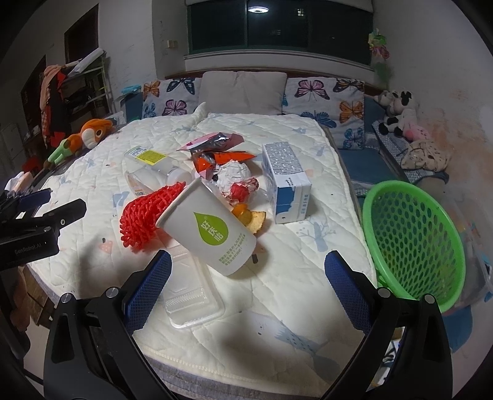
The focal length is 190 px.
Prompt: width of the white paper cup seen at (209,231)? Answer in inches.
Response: 2.0 in

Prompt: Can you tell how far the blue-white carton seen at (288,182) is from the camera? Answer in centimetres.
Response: 20.7 cm

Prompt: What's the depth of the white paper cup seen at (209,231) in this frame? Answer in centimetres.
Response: 15.3 cm

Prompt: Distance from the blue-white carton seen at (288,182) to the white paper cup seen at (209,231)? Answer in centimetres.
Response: 10.4 cm

